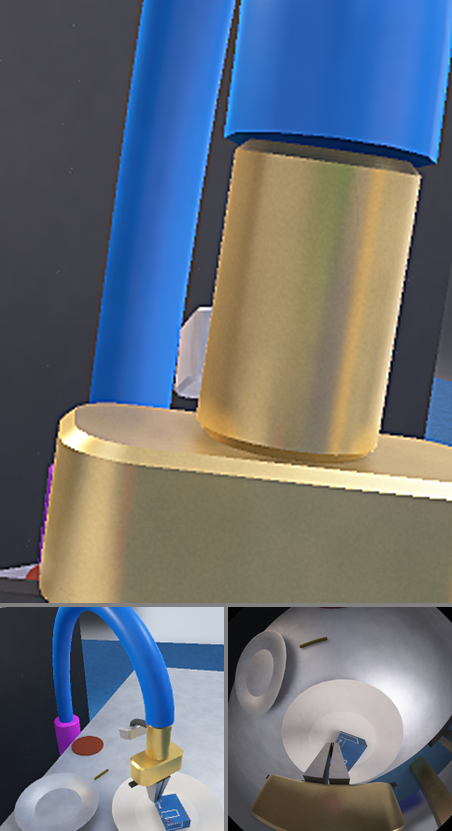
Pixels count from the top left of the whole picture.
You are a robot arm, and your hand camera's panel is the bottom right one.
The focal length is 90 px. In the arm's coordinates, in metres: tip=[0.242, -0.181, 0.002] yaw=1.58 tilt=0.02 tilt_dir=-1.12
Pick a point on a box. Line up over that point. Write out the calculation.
Box: at (350, 748)
Going straight down, the gripper lands at: (334, 736)
Error right in the image ≈ 0.029 m
Error up in the image ≈ -0.011 m
Image right, in the arm's axes = (cos(yaw), sin(yaw)) = (cos(1.58), sin(1.58)) = (-0.009, 1.000)
Image up, in the arm's axes = (-sin(yaw), cos(yaw)) = (-1.000, -0.009)
Move = error right * image right + error up * image up = 0.029 * (-0.009, 1.000) + (-0.011) * (-1.000, -0.009) = (0.011, 0.029) m
Goal = tip + move = (0.242, -0.181) + (0.011, 0.029) = (0.253, -0.152) m
Length of the move = sqrt(0.011^2 + 0.029^2) = 0.031 m
Lined up already (within 0.02 m)? 0.031 >= 0.02, so no
